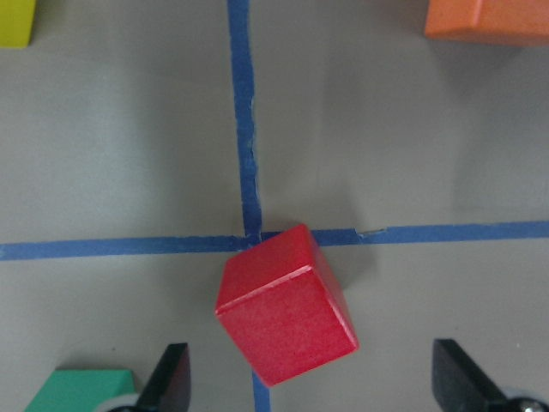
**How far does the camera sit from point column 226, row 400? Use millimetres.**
252

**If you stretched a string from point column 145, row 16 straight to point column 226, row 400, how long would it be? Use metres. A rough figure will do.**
0.22

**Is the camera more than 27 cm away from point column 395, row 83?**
no

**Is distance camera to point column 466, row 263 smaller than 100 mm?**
no

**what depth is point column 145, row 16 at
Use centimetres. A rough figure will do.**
18

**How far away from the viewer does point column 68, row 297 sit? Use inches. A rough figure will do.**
9

